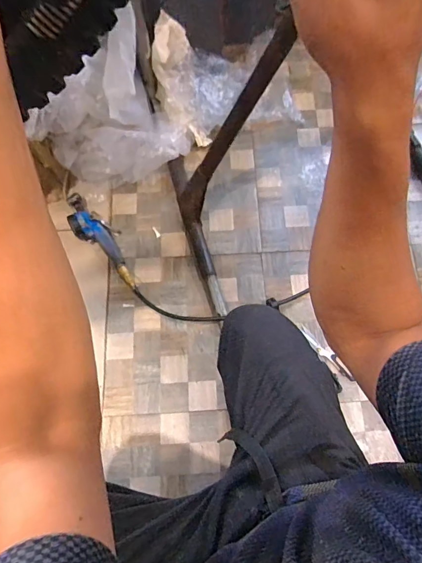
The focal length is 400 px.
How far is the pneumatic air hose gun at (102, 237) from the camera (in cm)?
102.4
